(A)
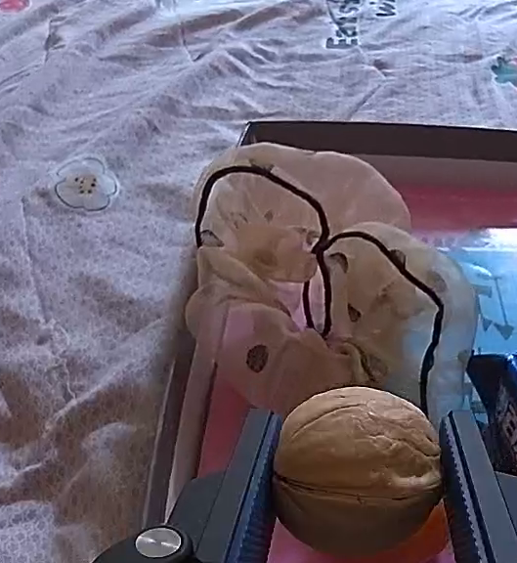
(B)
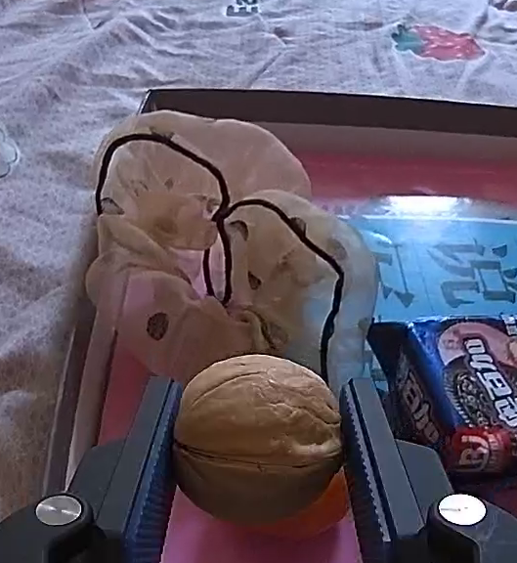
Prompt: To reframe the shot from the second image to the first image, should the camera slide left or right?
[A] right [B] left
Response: [B]

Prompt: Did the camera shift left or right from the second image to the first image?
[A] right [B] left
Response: [B]

